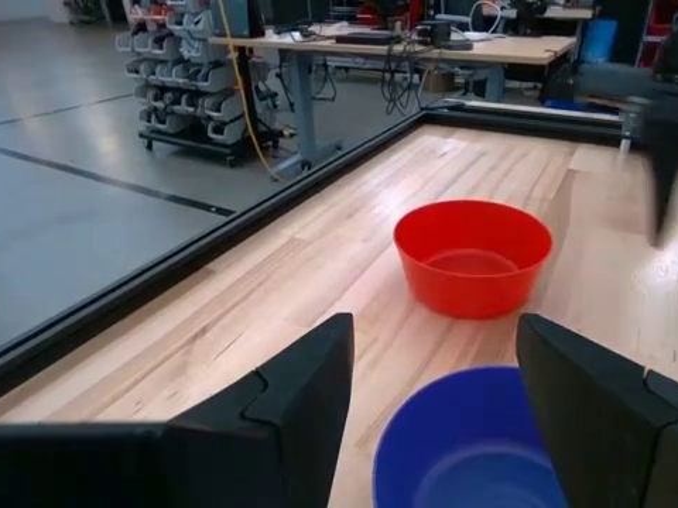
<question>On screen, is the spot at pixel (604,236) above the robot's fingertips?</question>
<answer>yes</answer>
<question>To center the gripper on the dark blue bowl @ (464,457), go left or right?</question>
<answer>right</answer>
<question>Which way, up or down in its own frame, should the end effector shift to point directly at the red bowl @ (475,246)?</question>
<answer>down</answer>
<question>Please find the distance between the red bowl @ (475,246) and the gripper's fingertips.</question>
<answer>12.0 inches</answer>
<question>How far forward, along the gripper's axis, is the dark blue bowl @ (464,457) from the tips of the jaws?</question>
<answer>3.5 inches</answer>
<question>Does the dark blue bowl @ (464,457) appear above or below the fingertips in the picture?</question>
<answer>below</answer>
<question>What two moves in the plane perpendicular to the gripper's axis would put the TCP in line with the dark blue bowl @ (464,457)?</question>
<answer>1.0 inches right and 4.8 inches down</answer>
